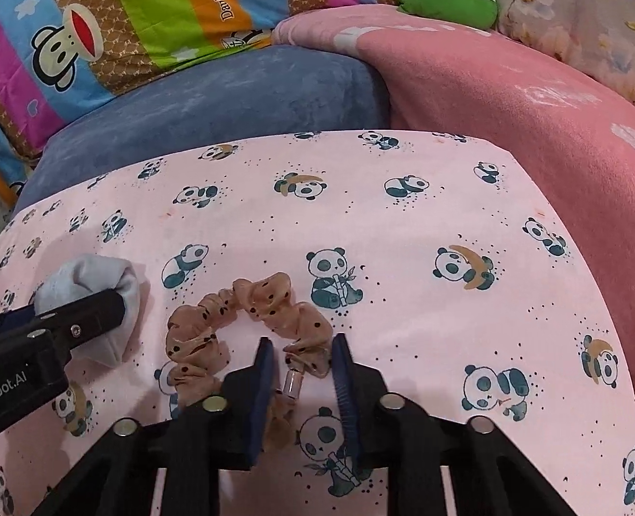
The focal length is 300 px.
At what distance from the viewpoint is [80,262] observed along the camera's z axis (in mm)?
111

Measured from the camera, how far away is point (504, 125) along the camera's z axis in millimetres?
263

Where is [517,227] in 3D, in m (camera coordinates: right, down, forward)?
(0.130, -0.022, 0.161)

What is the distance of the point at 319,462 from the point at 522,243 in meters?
0.16

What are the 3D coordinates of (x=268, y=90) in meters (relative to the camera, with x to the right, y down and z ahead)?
(-0.073, -0.263, 0.412)

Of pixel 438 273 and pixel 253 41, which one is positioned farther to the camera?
pixel 253 41

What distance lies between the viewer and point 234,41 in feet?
2.01

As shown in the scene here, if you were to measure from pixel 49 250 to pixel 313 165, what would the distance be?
0.25 m

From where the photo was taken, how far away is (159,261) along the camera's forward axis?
0.16 meters

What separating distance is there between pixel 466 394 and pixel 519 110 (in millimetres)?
295

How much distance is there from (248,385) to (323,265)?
0.08m

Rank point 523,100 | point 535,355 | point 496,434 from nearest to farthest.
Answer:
point 496,434 < point 535,355 < point 523,100

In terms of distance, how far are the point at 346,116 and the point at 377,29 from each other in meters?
0.20

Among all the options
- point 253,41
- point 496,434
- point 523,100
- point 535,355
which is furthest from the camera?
point 253,41

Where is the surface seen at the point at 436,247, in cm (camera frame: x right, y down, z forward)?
(6.5, -0.6, 15.4)

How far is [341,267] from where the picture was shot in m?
0.15

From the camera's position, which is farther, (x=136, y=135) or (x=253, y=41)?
(x=253, y=41)

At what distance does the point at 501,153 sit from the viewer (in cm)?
22.2

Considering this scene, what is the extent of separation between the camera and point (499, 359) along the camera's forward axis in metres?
0.11

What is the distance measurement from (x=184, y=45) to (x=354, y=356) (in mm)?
779

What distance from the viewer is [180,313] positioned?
123mm

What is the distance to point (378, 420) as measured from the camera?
73 millimetres

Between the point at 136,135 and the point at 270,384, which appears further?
the point at 136,135
